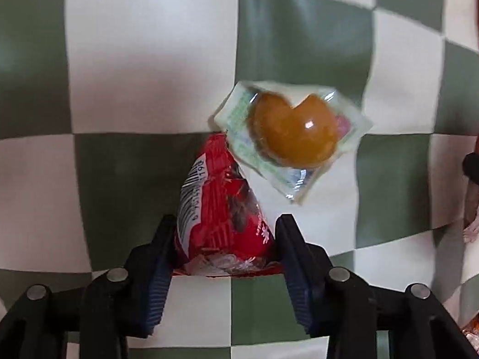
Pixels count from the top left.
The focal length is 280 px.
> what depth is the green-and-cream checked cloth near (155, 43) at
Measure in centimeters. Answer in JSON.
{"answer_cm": 10.5}
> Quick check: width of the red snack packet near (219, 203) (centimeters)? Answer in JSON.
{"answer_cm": 2.8}
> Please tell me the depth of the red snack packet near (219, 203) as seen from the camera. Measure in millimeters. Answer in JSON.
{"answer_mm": 91}
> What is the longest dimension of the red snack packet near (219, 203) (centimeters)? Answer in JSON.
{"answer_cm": 5.3}
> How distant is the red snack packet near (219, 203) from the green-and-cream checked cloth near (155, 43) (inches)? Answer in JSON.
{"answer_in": 2.6}
